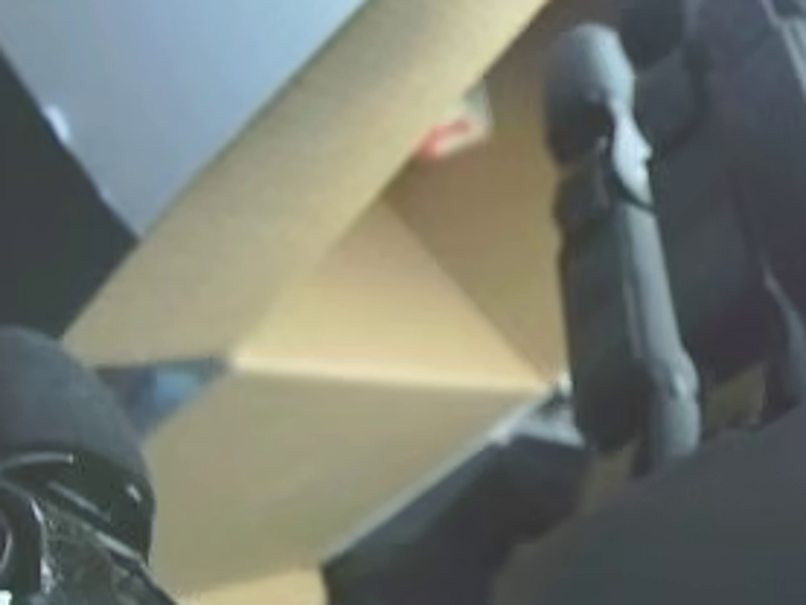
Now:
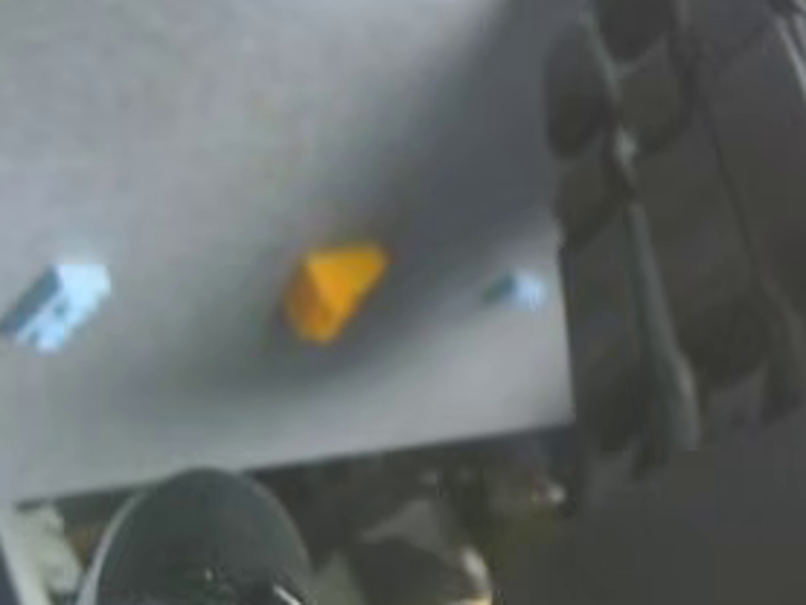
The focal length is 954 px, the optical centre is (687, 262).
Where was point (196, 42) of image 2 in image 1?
out of view
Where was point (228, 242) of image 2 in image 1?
out of view
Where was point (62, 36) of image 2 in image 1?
out of view
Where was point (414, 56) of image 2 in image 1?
out of view
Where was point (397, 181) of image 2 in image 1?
out of view
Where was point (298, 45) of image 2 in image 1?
out of view
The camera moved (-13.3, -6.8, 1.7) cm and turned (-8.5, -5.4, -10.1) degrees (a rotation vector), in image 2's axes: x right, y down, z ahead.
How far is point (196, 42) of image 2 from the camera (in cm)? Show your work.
In image 1: out of view, so can't triangulate
Depth by eye ≈ 24.2 cm
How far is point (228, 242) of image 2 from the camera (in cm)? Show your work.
In image 1: out of view, so can't triangulate
Depth by eye ≈ 32.8 cm
